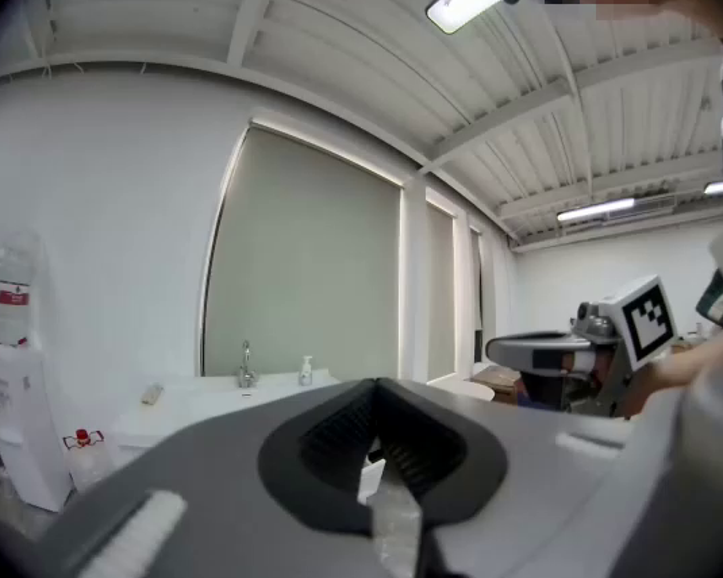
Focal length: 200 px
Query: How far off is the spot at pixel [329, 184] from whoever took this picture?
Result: About 156.6 centimeters from the camera.
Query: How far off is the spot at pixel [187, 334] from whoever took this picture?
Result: About 83.9 centimeters from the camera.
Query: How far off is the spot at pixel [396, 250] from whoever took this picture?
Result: About 193.5 centimeters from the camera.
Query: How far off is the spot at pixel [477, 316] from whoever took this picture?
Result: About 268.0 centimeters from the camera.
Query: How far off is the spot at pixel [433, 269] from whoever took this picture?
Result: About 223.9 centimeters from the camera.
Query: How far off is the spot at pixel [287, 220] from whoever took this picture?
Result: About 135.2 centimeters from the camera.
